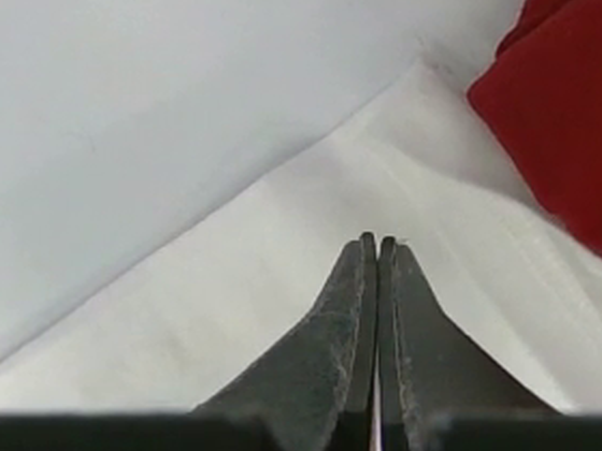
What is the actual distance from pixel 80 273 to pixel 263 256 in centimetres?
4.7

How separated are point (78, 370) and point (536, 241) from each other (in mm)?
117

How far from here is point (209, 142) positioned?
0.204 m

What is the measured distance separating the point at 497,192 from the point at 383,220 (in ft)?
0.089

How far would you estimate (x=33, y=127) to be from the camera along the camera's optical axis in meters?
0.213

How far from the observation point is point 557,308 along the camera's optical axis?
0.624ft

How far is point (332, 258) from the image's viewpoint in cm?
20.0

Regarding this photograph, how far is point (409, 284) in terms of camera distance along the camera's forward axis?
0.122 metres

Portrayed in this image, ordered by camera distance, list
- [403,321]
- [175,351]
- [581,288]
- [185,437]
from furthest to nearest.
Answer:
[175,351]
[581,288]
[403,321]
[185,437]

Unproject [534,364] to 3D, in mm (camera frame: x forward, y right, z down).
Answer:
(193, 54, 32)

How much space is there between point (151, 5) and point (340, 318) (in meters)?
0.122

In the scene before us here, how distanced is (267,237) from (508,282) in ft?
0.189

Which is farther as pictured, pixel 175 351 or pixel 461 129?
pixel 175 351

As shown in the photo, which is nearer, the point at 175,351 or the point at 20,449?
the point at 20,449

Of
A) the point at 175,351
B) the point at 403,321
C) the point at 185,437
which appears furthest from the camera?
the point at 175,351

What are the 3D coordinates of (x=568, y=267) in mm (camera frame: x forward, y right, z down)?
(188, 61, 10)

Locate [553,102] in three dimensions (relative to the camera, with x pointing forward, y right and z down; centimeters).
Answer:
(15.3, 4.8, -2.3)

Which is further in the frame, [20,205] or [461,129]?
[20,205]

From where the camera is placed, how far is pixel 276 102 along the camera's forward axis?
0.651 ft

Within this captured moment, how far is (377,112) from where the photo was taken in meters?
0.193

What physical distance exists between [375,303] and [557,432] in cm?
8.0

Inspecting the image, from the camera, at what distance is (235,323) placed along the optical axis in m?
0.208

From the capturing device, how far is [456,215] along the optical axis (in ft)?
0.631
